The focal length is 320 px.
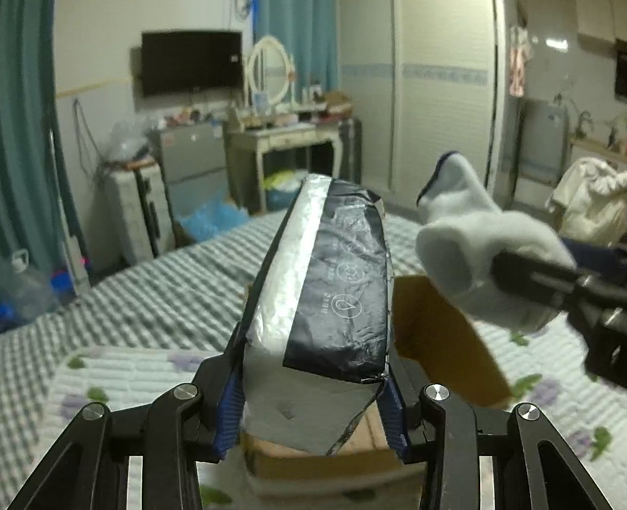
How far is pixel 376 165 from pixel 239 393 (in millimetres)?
2685

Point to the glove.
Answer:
(476, 255)

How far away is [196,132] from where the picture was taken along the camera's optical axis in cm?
158.2

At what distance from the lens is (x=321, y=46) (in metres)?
2.25

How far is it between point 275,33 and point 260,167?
1.13 meters

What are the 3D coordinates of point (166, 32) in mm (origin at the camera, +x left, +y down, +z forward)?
(879, -1337, 1418)

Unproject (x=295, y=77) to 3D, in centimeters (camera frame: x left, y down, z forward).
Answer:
(13.6, -137.9, 220.4)

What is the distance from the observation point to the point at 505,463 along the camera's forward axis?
0.175ft

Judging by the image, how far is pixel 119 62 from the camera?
1.36 metres

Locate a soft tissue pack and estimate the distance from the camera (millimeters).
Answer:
[322, 296], 90 millimeters

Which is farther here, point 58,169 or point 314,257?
point 58,169

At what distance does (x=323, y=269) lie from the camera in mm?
97

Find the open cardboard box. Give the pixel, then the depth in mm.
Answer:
(440,343), 328 mm

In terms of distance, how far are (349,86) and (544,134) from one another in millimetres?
1947

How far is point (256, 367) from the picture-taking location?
3.04 inches

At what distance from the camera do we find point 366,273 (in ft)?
0.33

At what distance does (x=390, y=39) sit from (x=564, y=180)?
1.67 metres

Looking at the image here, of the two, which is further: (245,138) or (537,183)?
(537,183)

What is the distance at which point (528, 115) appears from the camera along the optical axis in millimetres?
2347

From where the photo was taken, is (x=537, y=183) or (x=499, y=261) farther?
(x=537, y=183)
